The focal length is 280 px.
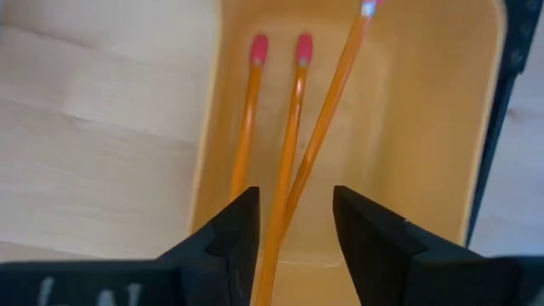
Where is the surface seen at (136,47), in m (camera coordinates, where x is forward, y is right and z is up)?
(0.187, -0.092, 0.071)

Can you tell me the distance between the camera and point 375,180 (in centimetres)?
20.4

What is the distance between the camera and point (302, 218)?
0.21 m

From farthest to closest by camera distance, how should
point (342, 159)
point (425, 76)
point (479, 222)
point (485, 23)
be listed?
point (479, 222) → point (342, 159) → point (425, 76) → point (485, 23)

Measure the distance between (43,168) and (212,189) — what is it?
4.54 inches

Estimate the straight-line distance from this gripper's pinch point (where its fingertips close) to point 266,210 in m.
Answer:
0.10

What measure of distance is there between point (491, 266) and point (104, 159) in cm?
21.0

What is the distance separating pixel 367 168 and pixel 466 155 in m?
0.07

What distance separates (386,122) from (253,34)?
0.376ft

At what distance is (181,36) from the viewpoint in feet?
0.62

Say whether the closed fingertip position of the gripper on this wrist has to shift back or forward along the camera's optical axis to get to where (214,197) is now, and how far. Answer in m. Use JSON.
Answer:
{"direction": "forward", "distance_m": 0.084}

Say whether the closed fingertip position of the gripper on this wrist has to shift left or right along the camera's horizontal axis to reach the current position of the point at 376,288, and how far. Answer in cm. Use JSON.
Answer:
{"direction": "right", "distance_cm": 1.8}

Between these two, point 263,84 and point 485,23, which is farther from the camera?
point 263,84

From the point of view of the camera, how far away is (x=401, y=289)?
0.206 ft

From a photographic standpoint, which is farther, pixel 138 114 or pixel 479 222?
pixel 479 222

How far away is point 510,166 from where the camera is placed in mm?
231

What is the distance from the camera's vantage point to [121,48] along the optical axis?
186 millimetres

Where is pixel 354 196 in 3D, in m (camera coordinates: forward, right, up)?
(0.096, 0.029, -0.016)

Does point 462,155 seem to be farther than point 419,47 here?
No

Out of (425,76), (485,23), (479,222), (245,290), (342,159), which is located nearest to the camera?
(245,290)

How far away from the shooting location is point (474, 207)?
215 millimetres

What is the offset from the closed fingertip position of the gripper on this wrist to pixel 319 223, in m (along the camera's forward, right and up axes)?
(0.100, 0.026, -0.036)

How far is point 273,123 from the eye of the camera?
0.656ft

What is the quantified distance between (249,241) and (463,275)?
2.06 inches

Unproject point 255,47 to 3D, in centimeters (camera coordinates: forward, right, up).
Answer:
(19.3, -1.1, 7.3)

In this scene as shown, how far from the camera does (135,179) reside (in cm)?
19.3

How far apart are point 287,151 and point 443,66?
108mm
